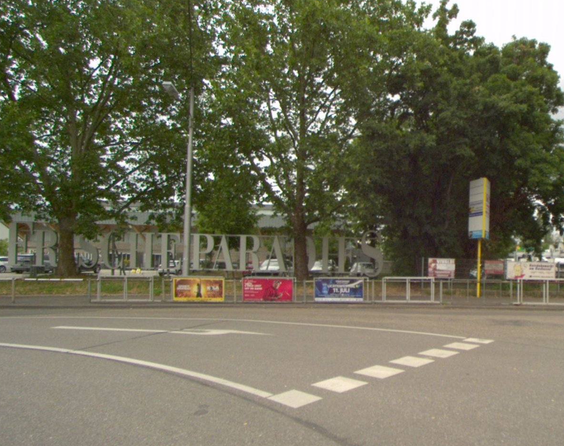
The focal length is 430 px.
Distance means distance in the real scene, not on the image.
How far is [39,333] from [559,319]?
43.2 ft

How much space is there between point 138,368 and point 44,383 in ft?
3.52

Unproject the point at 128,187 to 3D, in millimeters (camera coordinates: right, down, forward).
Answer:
(-7329, -1712, 26463)

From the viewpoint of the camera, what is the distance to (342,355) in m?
7.28

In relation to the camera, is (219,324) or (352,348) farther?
(219,324)

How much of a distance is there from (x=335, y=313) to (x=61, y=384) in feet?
29.0

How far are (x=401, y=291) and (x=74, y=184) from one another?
15.9 metres

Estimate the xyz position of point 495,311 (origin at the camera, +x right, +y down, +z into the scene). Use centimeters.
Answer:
(742, 306, 1360)

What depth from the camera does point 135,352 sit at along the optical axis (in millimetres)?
8338

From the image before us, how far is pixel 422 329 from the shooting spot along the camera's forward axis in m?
9.60

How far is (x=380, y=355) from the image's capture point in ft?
23.0

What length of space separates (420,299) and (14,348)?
12.9 m

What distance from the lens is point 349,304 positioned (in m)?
16.2

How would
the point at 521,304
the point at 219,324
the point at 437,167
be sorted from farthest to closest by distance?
the point at 437,167
the point at 521,304
the point at 219,324

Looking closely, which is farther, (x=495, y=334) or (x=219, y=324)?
(x=219, y=324)

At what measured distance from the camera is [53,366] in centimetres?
765

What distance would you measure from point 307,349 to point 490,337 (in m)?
3.84

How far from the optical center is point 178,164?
28512 mm

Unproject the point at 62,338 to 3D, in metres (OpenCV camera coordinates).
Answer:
(-4.13, 2.38, 10.25)

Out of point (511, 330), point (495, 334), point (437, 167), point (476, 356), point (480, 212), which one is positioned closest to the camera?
point (476, 356)

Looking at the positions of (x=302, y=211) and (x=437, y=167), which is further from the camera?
(x=302, y=211)

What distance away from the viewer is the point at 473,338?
8.16 m

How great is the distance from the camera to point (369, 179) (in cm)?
1674
